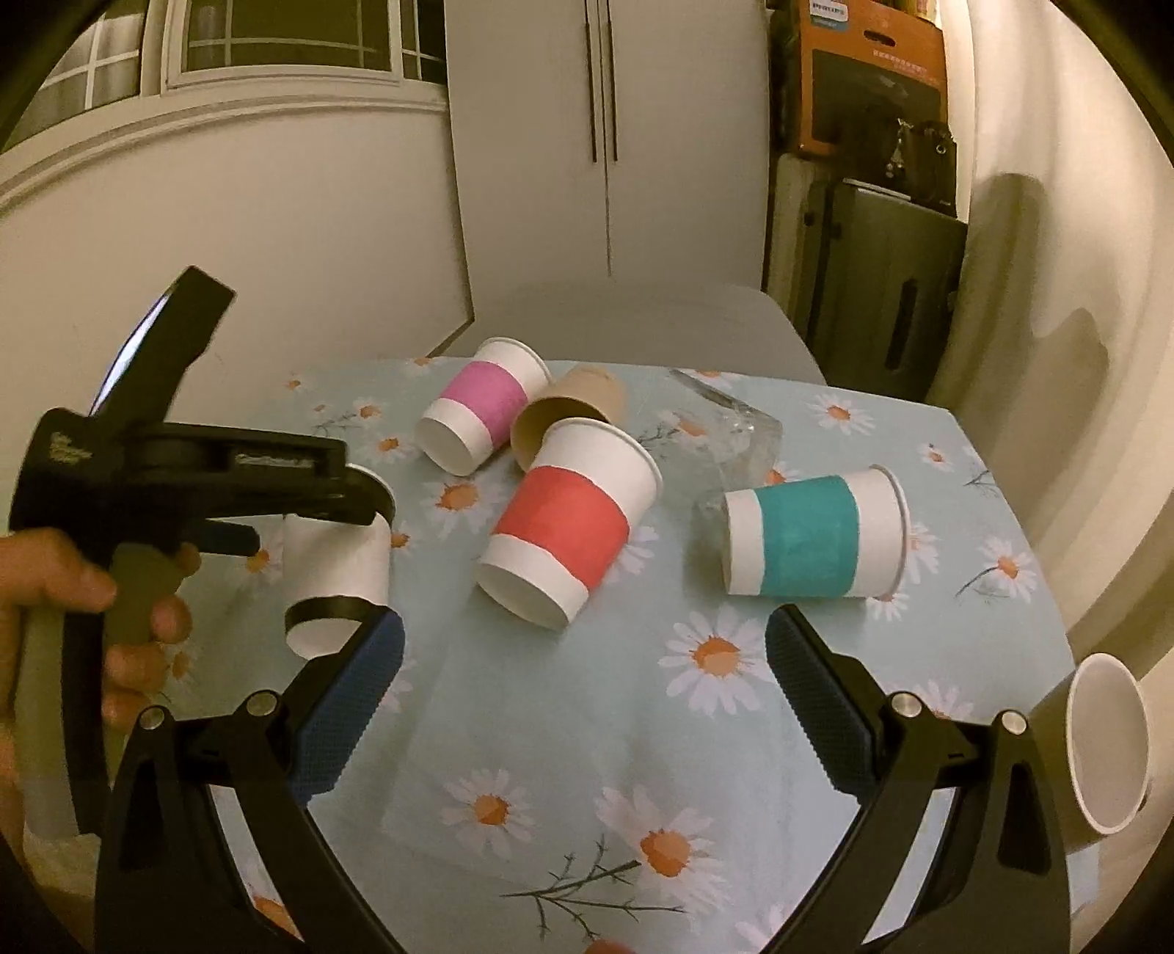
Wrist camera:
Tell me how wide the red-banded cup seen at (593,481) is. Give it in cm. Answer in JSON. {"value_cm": 5.8}
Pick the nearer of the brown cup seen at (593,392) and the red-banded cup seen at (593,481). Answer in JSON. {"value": "red-banded cup"}
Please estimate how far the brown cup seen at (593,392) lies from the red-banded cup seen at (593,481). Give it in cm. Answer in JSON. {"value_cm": 8.5}
